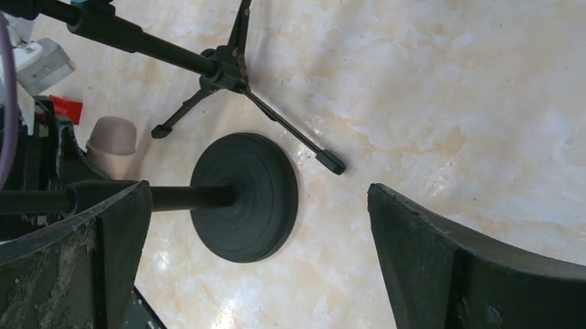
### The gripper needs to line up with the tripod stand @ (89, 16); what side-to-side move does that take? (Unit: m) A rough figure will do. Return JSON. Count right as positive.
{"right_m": -0.09}

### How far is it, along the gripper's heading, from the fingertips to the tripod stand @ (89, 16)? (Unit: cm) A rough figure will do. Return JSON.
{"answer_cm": 10}

